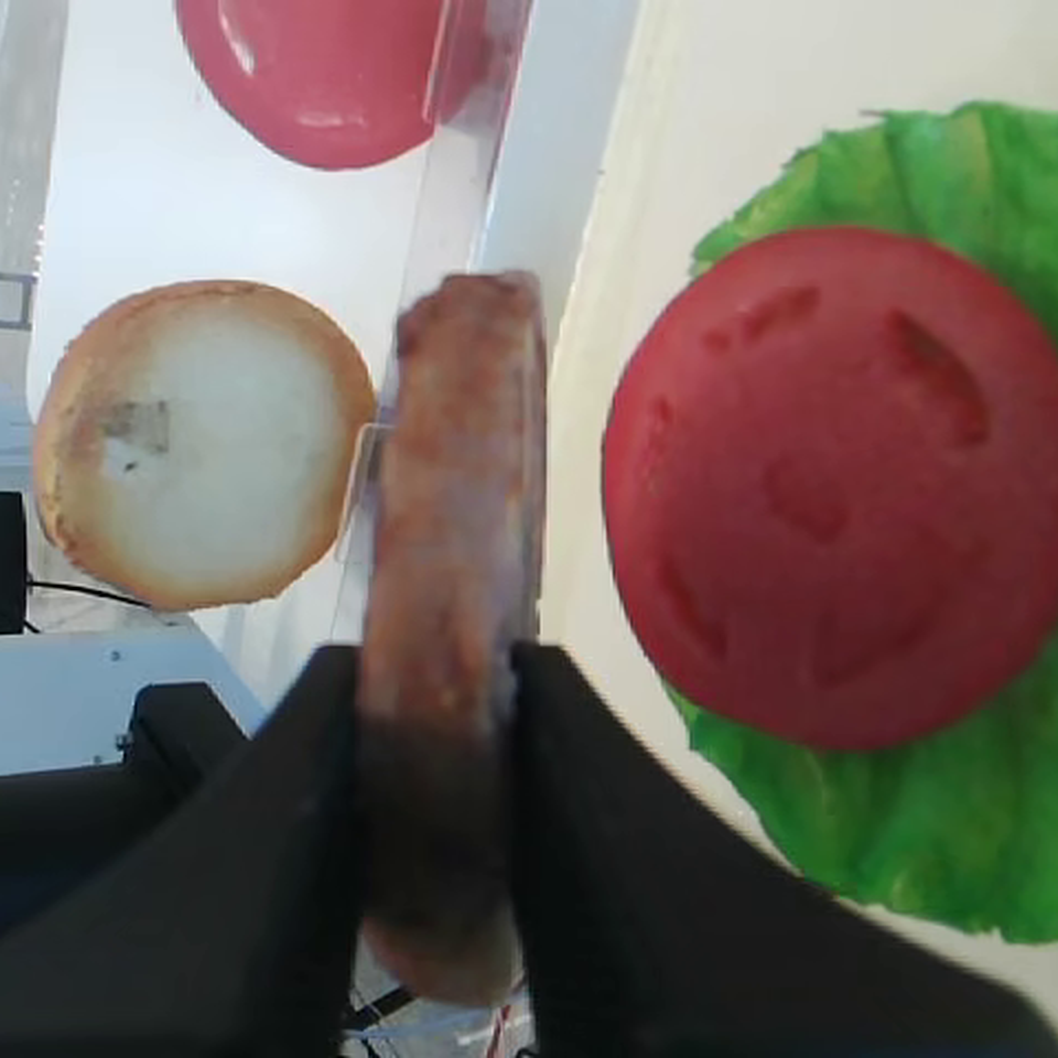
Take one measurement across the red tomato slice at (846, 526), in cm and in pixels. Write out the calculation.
Real size ≈ 7.7 cm
Endpoints: (846, 230), (846, 748)
Size in the image = 748 − 230 = 518 px
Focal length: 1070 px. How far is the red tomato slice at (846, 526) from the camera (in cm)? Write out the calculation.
Depth = focal length × real size / size in the image = 1070 × 7.7 / 518 = 15.9 cm
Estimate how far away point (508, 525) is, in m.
0.103
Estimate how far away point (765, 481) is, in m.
0.175
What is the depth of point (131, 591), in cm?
29.4
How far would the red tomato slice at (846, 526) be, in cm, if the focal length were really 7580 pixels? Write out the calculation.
Depth = focal length × real size / size in the image = 7580 × 7.7 / 518 = 112.7 cm
